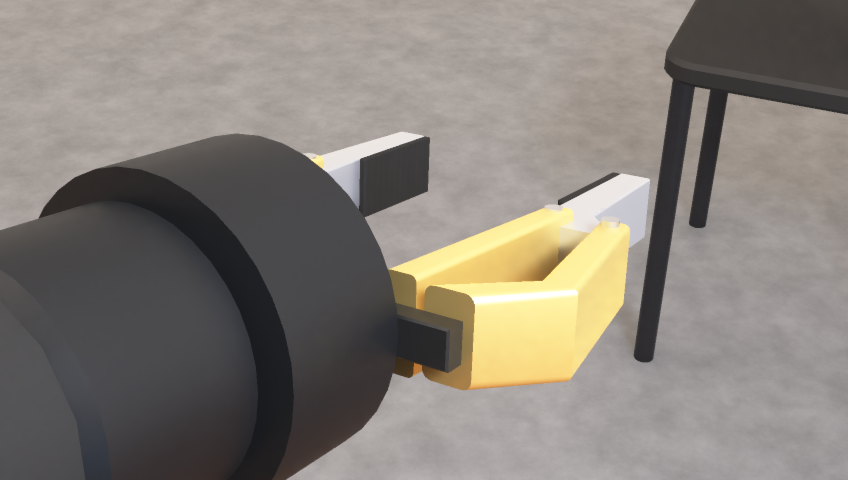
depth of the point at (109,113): 2.3 m
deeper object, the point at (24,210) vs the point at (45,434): the point at (24,210)
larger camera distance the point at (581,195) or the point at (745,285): the point at (745,285)
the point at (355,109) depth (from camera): 2.3 m
